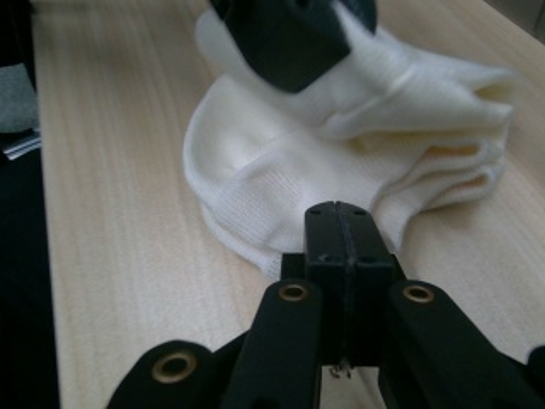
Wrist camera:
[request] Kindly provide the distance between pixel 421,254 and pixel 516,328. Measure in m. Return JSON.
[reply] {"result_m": 0.031}
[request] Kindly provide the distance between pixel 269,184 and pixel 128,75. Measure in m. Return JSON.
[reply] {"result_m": 0.112}
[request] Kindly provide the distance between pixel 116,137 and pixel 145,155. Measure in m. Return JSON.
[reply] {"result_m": 0.019}
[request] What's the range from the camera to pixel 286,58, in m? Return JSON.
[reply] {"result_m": 0.074}
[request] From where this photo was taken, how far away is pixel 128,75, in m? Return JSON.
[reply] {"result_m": 0.181}
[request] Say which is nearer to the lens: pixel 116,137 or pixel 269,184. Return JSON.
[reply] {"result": "pixel 269,184"}
